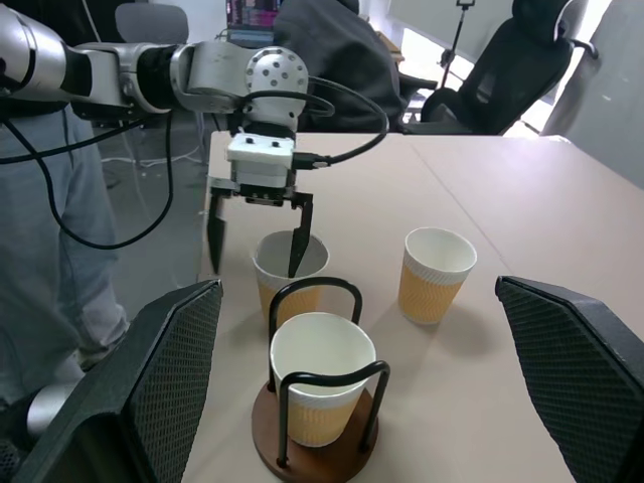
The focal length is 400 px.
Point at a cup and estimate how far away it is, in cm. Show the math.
Pixel: (439, 247)
Edge pixels: (431, 323), (443, 229)
Span in pixels = √((443 − 431)² + (323 − 229)²) = 95 px
Real span ≈ 10.1 cm
Distance = focal length × real span ÷ span in pixels = 400 × 10.1 ÷ 95 = 42.5 cm
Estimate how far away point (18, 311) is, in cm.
73.0
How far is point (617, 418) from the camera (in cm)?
6.4
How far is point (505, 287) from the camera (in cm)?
10.0
